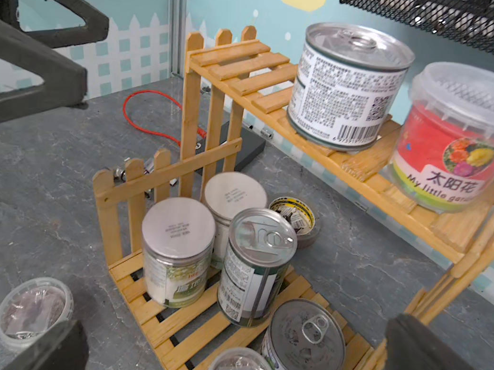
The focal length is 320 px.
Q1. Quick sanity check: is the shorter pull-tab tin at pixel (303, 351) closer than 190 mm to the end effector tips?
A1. Nope.

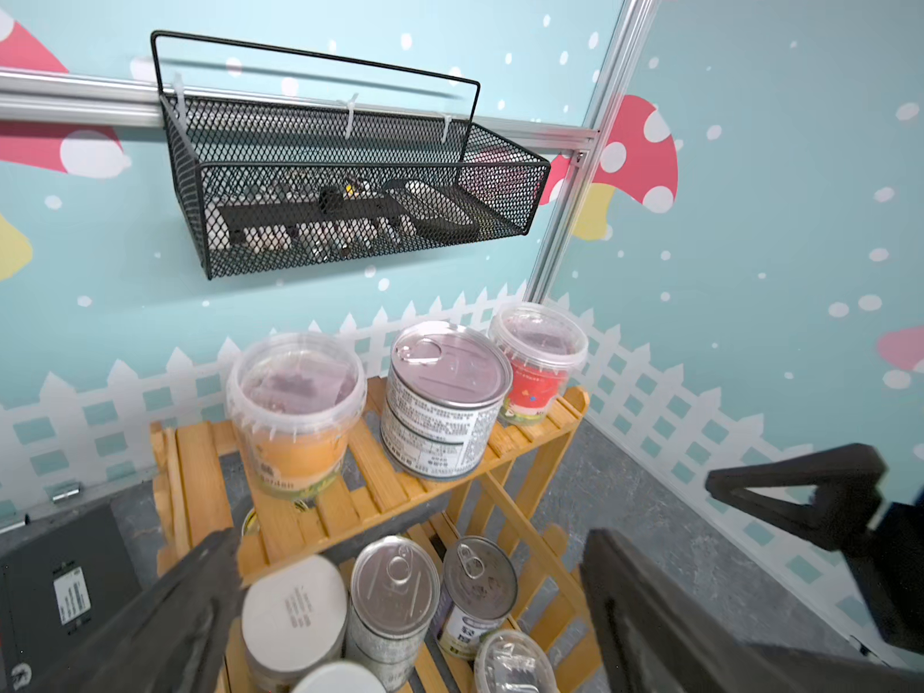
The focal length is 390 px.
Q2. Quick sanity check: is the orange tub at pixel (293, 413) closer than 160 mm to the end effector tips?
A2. Yep.

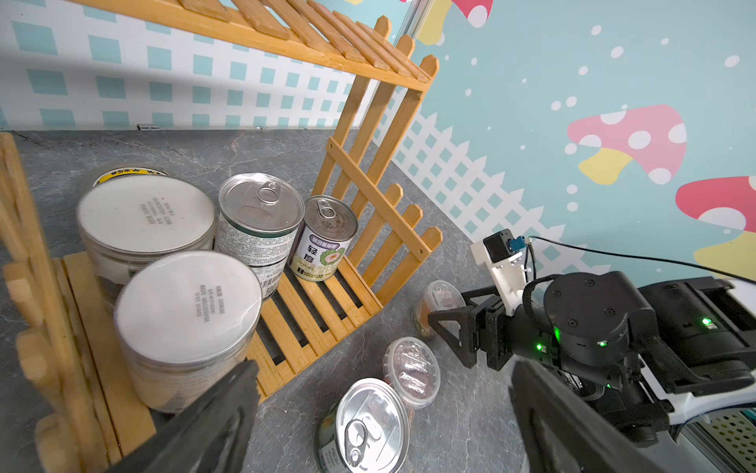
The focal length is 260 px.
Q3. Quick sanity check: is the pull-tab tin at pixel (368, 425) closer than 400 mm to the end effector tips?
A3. Yep.

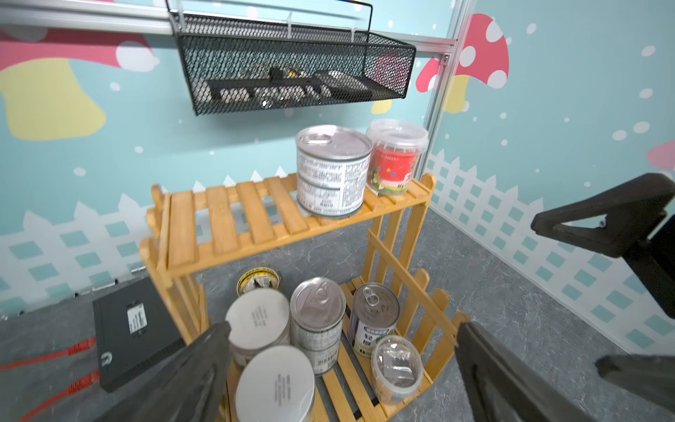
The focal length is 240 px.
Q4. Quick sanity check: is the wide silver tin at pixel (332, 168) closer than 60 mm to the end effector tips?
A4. Nope.

